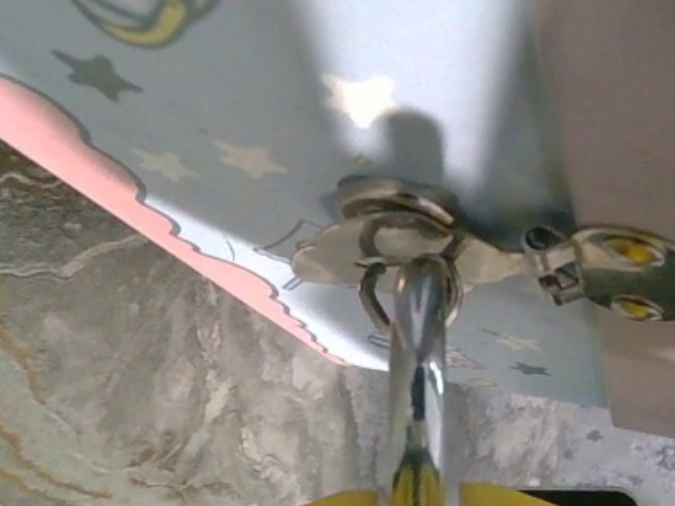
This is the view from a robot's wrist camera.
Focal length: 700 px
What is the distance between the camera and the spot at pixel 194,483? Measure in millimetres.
143 millimetres
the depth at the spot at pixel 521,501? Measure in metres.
0.081 metres
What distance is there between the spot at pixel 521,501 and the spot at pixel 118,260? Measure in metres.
0.071 metres
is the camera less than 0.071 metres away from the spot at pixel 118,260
No
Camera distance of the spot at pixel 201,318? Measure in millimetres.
135 millimetres
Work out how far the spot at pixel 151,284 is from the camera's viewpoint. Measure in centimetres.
12.2 centimetres
